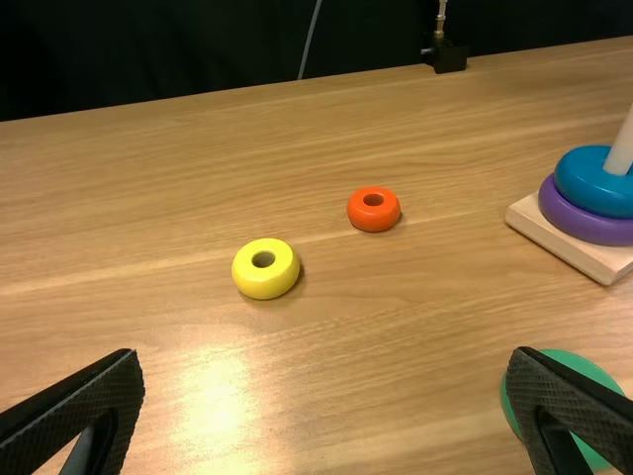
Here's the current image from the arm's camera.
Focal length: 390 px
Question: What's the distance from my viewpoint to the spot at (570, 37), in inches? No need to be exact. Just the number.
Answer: 28

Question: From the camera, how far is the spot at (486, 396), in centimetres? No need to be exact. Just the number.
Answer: 21

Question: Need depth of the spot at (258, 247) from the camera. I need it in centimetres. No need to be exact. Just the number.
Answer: 29

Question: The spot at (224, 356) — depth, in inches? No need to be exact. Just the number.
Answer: 10

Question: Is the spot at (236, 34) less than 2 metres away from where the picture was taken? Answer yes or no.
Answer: yes

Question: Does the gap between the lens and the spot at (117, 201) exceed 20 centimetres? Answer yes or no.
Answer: yes

